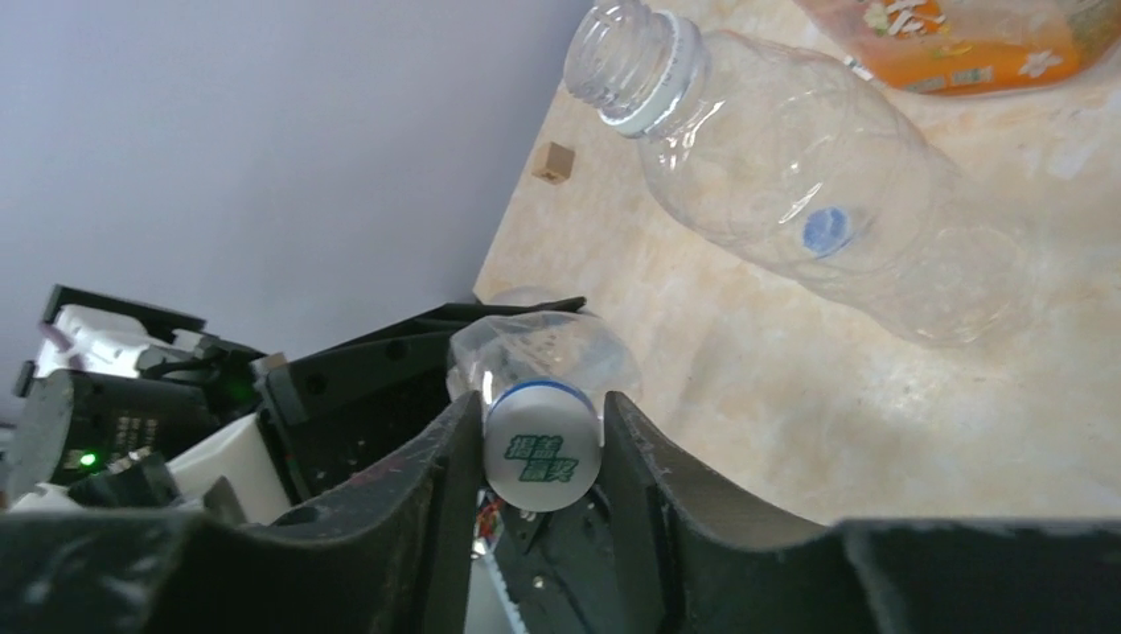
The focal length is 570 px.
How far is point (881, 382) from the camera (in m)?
0.267
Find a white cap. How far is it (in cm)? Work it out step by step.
Pixel: (542, 428)
Opposite edges: (543, 379), (543, 511)
Apparent size = 511 - 379 = 132 px
Physical size ≈ 3.4 cm
Distance = focal length × physical size / apparent size = 570 × 3.4 / 132 = 14.7 cm
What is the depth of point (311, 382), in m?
0.205
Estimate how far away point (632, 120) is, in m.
0.145
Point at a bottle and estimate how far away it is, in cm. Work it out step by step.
Pixel: (792, 168)
Opposite edges: (755, 263), (850, 71)
Apparent size = √((850 - 755)² + (263 - 71)²) = 214 px
Physical size ≈ 5.8 cm
Distance = focal length × physical size / apparent size = 570 × 5.8 / 214 = 15.4 cm
